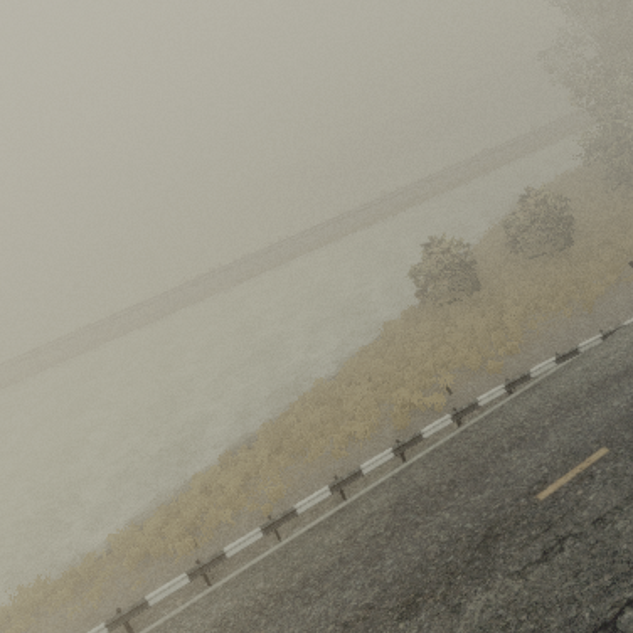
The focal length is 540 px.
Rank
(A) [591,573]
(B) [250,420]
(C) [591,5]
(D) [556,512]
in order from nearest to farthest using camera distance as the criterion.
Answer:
1. (A) [591,573]
2. (D) [556,512]
3. (B) [250,420]
4. (C) [591,5]

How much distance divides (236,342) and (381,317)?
30.3 ft

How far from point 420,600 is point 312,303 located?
22176mm

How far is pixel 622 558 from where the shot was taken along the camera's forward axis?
1100cm

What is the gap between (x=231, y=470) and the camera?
61.4 feet

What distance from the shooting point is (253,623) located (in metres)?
13.0

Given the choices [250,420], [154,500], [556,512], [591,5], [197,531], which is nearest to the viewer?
[556,512]

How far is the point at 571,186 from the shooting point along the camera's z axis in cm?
3336

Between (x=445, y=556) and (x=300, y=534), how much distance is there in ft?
13.6

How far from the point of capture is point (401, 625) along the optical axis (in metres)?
11.6

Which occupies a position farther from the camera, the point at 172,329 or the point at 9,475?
the point at 172,329

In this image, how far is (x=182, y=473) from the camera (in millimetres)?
20954

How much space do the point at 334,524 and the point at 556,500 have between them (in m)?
5.58

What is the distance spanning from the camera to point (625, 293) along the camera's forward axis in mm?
19892

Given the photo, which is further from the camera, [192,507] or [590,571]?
[192,507]

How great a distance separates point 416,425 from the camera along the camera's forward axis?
1763cm

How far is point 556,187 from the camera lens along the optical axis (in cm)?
3413

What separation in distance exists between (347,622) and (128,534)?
8.75 m

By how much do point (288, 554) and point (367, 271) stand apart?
874 inches

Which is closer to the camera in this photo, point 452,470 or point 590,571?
point 590,571
